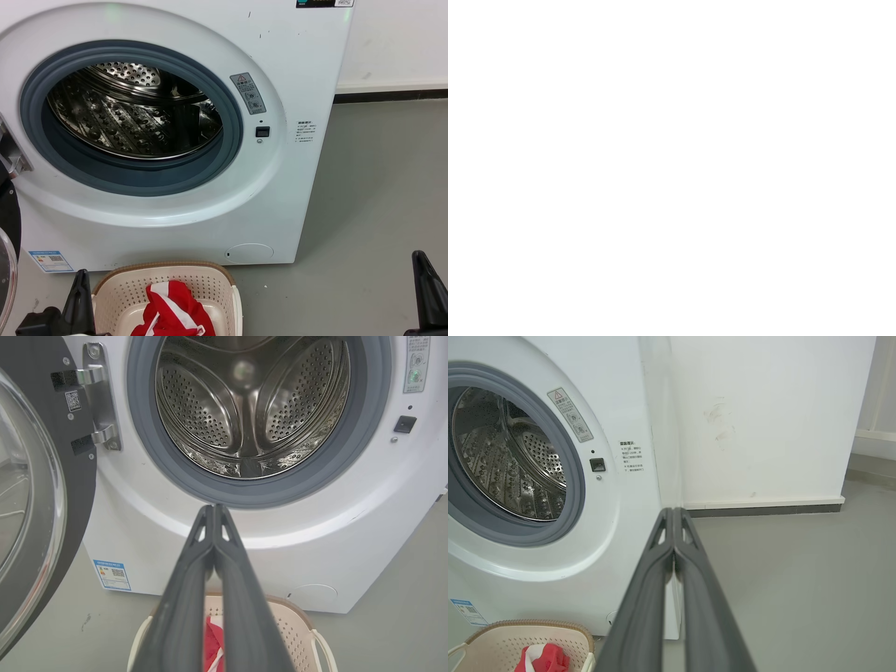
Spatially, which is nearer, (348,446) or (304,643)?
(348,446)

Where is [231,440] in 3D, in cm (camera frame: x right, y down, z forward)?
(2.0, -20.3, 73.5)

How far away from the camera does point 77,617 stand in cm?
55.0

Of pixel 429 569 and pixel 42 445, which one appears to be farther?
pixel 429 569

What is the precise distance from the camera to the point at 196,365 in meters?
0.609

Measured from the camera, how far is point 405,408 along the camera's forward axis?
29.9 cm

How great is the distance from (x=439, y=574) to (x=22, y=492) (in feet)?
3.425

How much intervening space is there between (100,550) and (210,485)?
0.924 feet

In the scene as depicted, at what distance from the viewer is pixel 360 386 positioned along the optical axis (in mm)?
300

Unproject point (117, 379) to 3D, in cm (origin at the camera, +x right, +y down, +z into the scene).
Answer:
(-14.3, -16.8, 29.8)

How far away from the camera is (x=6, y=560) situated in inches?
9.16

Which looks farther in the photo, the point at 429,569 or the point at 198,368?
the point at 429,569

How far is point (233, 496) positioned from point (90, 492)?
22.2 cm

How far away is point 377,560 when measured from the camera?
0.451m

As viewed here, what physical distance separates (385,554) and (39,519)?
54.3cm

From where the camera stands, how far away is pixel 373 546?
1.405ft

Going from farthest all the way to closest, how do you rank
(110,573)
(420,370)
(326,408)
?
1. (326,408)
2. (110,573)
3. (420,370)

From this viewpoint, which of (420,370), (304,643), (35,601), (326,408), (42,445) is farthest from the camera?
(326,408)

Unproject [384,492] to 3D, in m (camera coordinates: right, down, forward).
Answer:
(0.251, -0.019, 0.362)

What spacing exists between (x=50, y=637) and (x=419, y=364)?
0.829 metres

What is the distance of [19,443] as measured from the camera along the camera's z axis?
7.24 inches

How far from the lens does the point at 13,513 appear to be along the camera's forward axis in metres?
0.229

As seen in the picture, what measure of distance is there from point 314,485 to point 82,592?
2.046ft
